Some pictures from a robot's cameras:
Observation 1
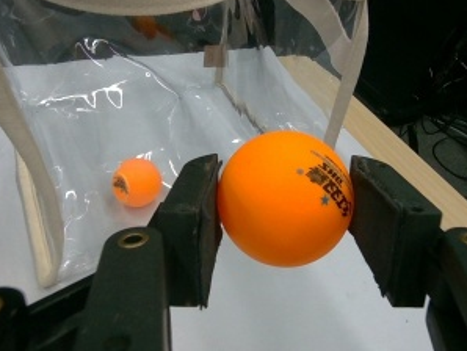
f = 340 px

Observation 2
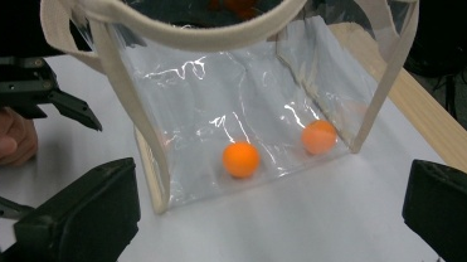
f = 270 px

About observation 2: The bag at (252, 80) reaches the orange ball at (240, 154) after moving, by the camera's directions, 14 mm to the left, 106 mm down and 109 mm back.
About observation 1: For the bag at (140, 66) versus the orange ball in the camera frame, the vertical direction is up.
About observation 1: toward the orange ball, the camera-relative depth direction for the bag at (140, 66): closer
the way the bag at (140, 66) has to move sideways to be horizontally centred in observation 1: right.
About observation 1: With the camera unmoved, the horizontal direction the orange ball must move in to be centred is right.
